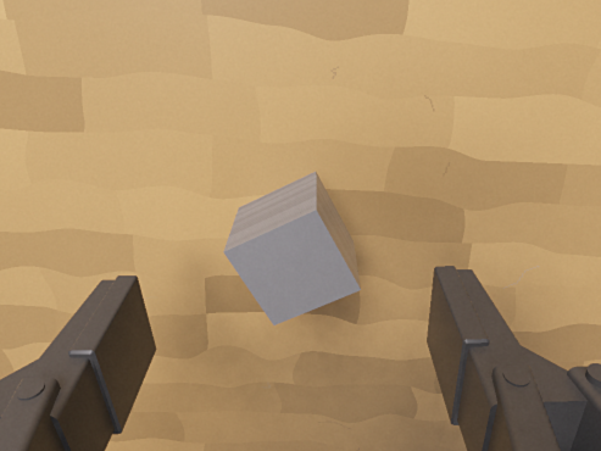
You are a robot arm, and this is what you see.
- Give me the depth of the block at (293, 250).
- 124 millimetres
- Give me the depth of point (212, 248).
- 157 millimetres
- Give me the depth of point (151, 312).
- 170 millimetres
- Give me the depth of point (363, 269).
- 160 millimetres
- Give me the depth of point (204, 82).
- 132 millimetres
- Give me the depth of point (271, 20).
- 124 millimetres
- How far into the scene is point (580, 358), counting from the camera?
- 176 millimetres
